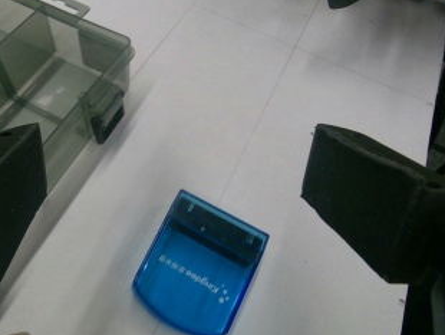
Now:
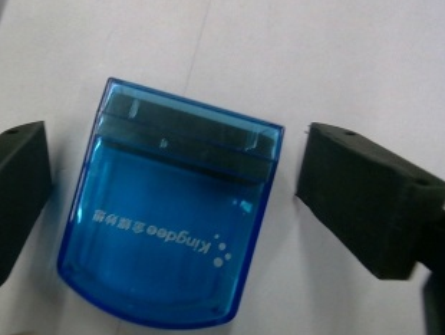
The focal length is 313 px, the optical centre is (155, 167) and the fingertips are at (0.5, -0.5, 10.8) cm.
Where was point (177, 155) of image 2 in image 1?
[209, 236]
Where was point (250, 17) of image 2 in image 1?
[263, 171]
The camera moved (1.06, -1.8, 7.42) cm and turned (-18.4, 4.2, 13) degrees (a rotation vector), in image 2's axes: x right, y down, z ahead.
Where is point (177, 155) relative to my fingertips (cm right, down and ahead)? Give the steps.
In image 1: (209, 236)
Lens distortion: small
With the camera's turn undone = (209, 236) rotated by (18.4, -4.2, -13) degrees = (188, 124)
Parallax in y = 124 - 155 = -31 px
Pixels from centre = 124 - 167 = -43 px
Depth = (focal length * move down - pixels from centre * move ahead) / parallax = (313 * (-1.8) - (-43) * 7.42) / (-31) = (-563.4 - (-319.06)) / (-31) = -244.34 / (-31) = 7.9 cm
Right of the camera = (x - centre x) * depth / focal length = (177 - 155) * 7.9 / 313 = 0.6 cm
Down from the camera = (y - centre y) * depth / focal length = (155 - 167) * 7.9 / 313 = -0.3 cm
From the fingertips = (right, down, depth) - fingertips = (0.6, -0.3, 7.9) - (0.5, -0.5, 10.8) = (0.1, 0.2, -2.9) cm
Is that point where the fingertips would close? maybe
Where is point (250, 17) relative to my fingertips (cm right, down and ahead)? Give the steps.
In image 1: (263, 171)
Lens distortion: small
With the camera's turn undone = (263, 171) rotated by (18.4, -4.2, -13) degrees = (230, 46)
Parallax in y = 46 - 17 = 29 px
Pixels from centre = 46 - 167 = -121 px
Depth = (focal length * move down - pixels from centre * move ahead) / parallax = (313 * (-1.8) - (-121) * 7.42) / 29 = (-563.4 - (-897.82)) / 29 = 334.42 / 29 = 11.5 cm
Right of the camera = (x - centre x) * depth / focal length = (250 - 155) * 11.5 / 313 = 3.5 cm
Down from the camera = (y - centre y) * depth / focal length = (17 - 167) * 11.5 / 313 = -5.5 cm
From the fingertips = (right, down, depth) - fingertips = (3.5, -5.5, 11.5) - (0.5, -0.5, 10.8) = (3.0, -5.0, 0.7) cm
Is that point where the fingertips would close? no
